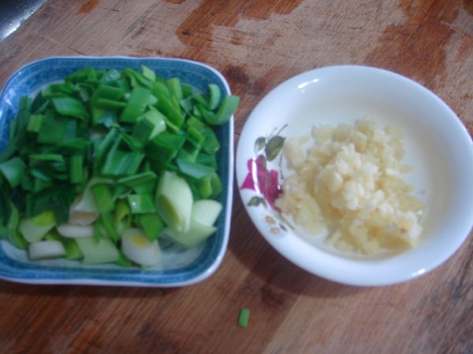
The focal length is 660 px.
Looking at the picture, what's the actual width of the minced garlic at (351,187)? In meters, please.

0.058 meters.

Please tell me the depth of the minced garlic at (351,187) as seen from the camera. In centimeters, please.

28.1 centimeters.

